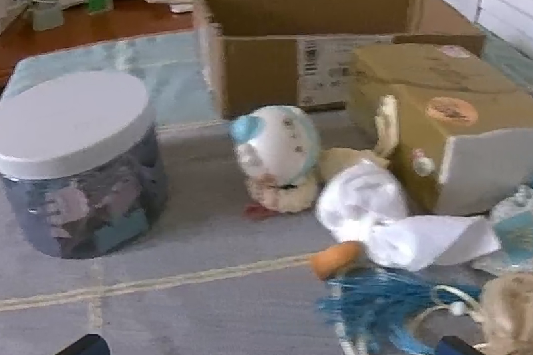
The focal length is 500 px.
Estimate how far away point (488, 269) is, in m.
0.246
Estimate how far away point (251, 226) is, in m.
0.283
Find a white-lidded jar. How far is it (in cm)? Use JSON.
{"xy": [72, 146], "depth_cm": 22.5}
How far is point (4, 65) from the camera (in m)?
0.631
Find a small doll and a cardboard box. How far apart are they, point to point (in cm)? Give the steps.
Small doll: pixel (276, 140), depth ≈ 26.0 cm
Cardboard box: pixel (476, 137), depth ≈ 24.7 cm
Gap in the image plane ≈ 10.7 cm
Depth gap = 26.0 - 24.7 = 1.3 cm
Total distance = √(gap in the image plane² + depth gap²) = √(10.7² + 1.3²) = 10.8 cm
